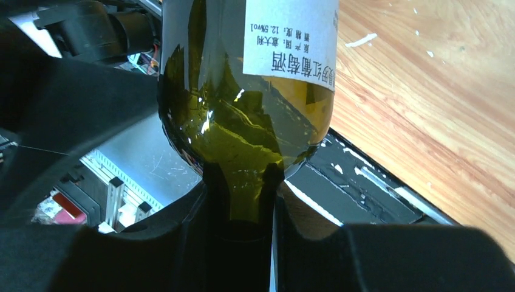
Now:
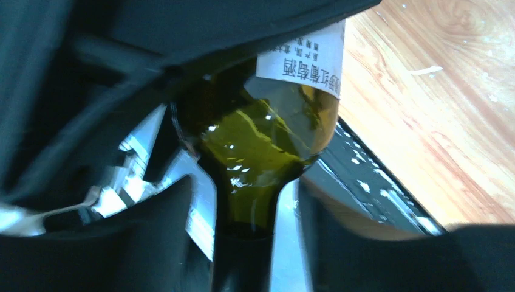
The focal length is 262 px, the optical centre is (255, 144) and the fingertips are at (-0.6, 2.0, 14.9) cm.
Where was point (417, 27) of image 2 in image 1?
[346, 1]
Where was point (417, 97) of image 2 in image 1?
[362, 68]
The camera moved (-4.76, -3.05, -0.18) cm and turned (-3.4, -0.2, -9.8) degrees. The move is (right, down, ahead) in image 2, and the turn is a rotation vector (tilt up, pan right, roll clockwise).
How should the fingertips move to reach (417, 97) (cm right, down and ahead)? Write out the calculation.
Match in image 1: (362, 68)
Lens distortion: small
Without the rotation = (362, 68) rotated by (3.4, 0.2, 9.8) degrees = (378, 71)
Parallax in x = 378 - 417 = -39 px
Pixels from centre = 378 - 255 = 123 px
Depth = (focal length · move right - pixels from centre · move ahead) / parallax = (262 · (-4.76) - 123 · (-0.18)) / (-39) = (-1247.12 - (-22.14)) / (-39) = -1224.98 / (-39) = 31.4 cm
Right of the camera ≈ 19.7 cm
Down from the camera ≈ -5.7 cm
From the fingertips = (right, down, depth) - fingertips = (19.7, -5.7, 31.4) - (-0.6, 2.0, 14.9) = (20.3, -7.7, 16.5) cm
If I closed now, would that point be between the fingertips? no
